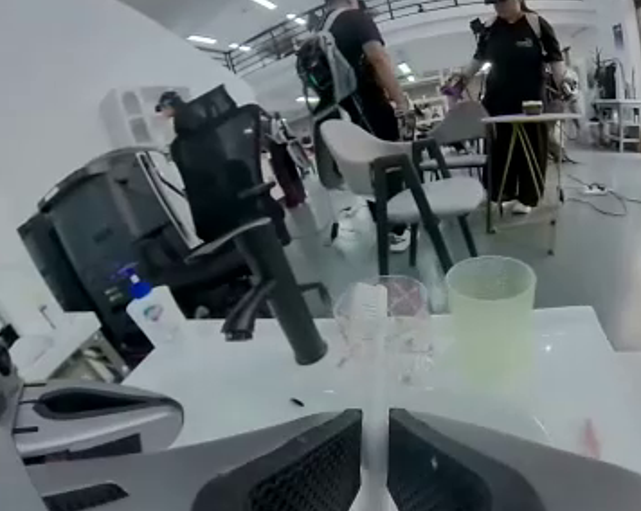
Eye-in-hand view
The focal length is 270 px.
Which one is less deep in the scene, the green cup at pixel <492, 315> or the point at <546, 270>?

green cup at pixel <492, 315>

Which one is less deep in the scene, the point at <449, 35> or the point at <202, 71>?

point at <202, 71>

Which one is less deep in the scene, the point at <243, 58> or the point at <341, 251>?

point at <341, 251>

